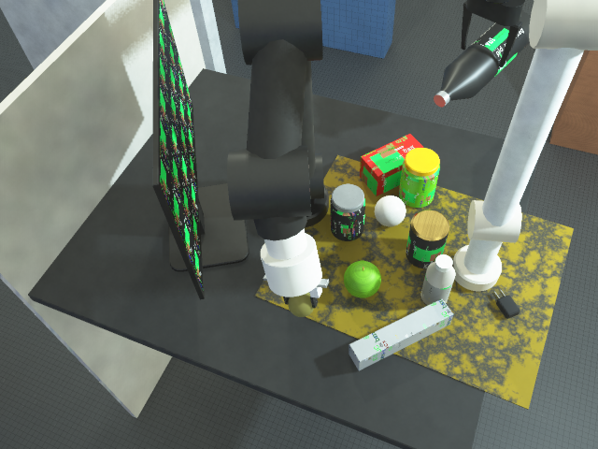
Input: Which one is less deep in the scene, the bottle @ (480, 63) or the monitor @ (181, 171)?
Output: the monitor
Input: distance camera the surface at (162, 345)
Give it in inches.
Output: 42.6 in
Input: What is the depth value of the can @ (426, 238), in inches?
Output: 41.8 in
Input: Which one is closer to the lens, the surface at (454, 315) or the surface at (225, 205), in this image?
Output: the surface at (454, 315)
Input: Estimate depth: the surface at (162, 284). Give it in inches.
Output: 45.8 in
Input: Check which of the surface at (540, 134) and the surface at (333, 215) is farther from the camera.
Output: the surface at (333, 215)
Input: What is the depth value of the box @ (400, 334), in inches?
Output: 40.1 in
